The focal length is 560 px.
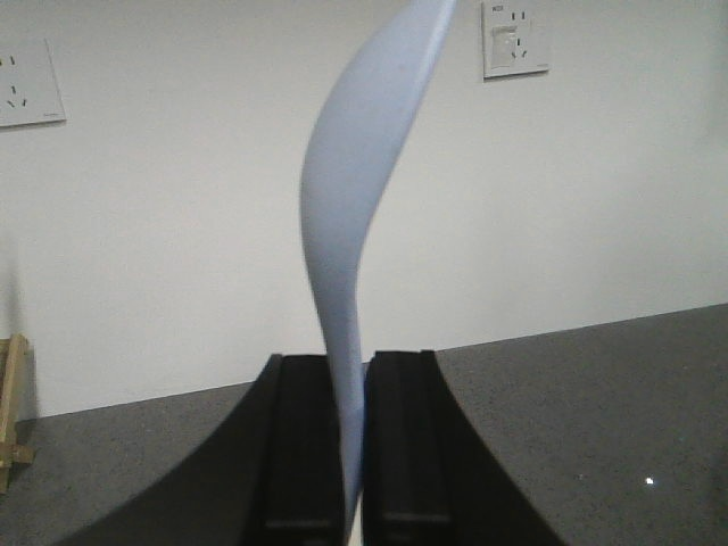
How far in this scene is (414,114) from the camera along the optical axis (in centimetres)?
8.7

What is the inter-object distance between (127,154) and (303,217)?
61.9 cm

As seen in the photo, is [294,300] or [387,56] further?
[294,300]

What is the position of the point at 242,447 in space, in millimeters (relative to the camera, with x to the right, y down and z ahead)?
(-15, 28, 81)

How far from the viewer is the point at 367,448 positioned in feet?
0.299

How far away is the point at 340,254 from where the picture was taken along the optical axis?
8.8 cm

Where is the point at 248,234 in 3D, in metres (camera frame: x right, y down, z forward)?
(-0.125, -0.018, 0.697)

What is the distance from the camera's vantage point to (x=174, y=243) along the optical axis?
2.246 ft

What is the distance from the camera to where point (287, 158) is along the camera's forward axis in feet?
2.231

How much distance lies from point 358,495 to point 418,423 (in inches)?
0.63

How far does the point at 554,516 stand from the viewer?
495 mm

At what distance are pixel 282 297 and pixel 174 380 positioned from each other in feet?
0.576

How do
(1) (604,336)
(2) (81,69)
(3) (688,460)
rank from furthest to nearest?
(1) (604,336) > (2) (81,69) > (3) (688,460)

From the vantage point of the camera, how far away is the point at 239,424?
88 mm

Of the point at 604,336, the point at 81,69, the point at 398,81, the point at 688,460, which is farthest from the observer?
the point at 604,336

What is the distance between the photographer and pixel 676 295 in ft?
2.714

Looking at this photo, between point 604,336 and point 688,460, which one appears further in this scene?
point 604,336

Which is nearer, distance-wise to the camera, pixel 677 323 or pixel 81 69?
pixel 81 69

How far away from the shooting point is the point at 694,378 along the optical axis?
0.668 m

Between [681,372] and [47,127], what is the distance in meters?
0.785

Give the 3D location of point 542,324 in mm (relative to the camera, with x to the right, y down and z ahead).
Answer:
(273, 107, 804)

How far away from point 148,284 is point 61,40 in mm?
286

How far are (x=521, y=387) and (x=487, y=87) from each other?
36.9cm
